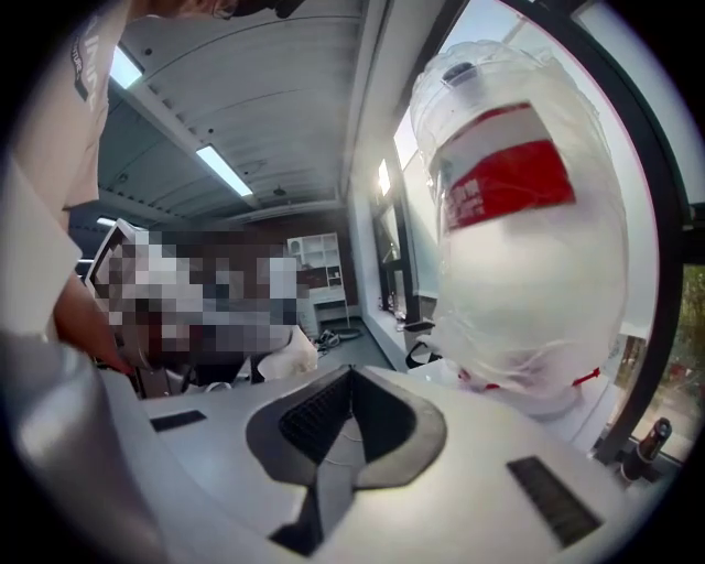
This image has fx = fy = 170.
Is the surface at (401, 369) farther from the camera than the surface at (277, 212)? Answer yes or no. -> No.
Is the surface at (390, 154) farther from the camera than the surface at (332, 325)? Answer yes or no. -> No.
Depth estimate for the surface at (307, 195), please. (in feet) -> 10.9
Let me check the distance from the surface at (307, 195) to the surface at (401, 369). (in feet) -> 11.9
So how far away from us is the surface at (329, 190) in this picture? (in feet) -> 10.8
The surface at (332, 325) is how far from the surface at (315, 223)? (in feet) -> 7.2
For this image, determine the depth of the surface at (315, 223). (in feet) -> 11.1
